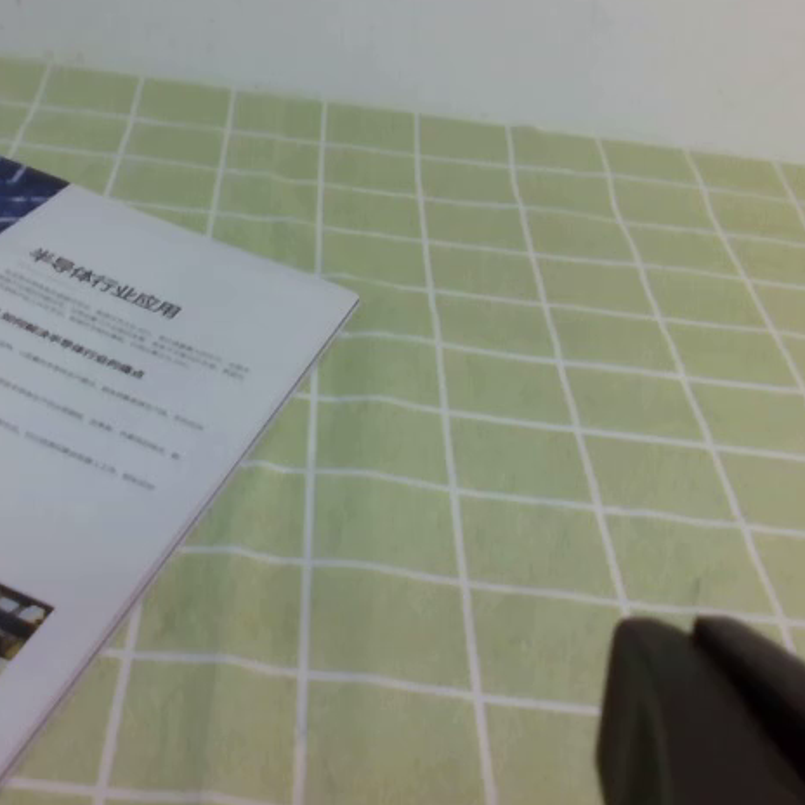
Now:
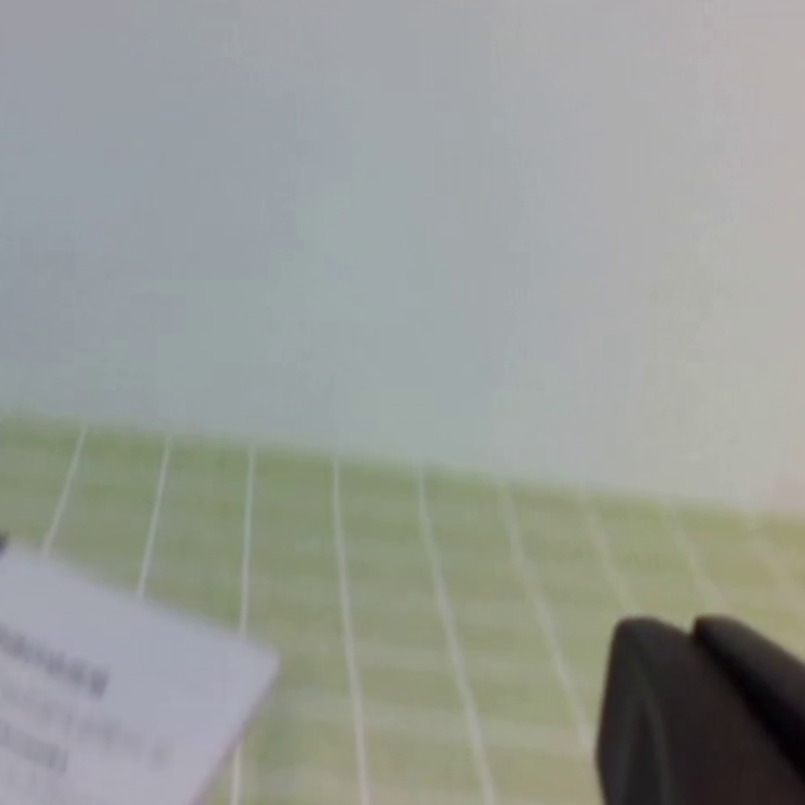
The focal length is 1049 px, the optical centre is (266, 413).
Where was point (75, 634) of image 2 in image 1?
[143, 267]
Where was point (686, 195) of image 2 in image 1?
out of view
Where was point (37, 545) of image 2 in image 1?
[98, 188]
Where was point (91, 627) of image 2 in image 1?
[159, 261]
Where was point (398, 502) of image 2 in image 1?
[483, 155]
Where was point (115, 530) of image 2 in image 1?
[179, 174]
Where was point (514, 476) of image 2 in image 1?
[611, 130]
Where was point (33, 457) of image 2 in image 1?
[89, 103]
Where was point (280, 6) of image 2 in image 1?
out of view
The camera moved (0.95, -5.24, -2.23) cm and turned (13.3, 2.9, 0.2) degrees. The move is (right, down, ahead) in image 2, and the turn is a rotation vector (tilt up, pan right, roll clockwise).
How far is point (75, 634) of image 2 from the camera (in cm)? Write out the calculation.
Same point in image 1: (143, 267)
Lens distortion: small
Corrected for the turn = (143, 267) rotated by (-13.3, -2.9, -0.2) degrees = (89, 512)
Shift in y = 512 - 634 = -122 px
Pixels from centre = 512 - 413 = 99 px
Depth = (focal length * move down - pixels from centre * move ahead) / shift = (1049 * (-5.24) - 99 * (-2.23)) / (-122) = (-5496.76 - (-220.77)) / (-122) = -5275.99 / (-122) = 43.2 cm
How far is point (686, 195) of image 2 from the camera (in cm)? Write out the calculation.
Same point in image 1: out of view, so can't triangulate
Depth by eye ~ 53.6 cm
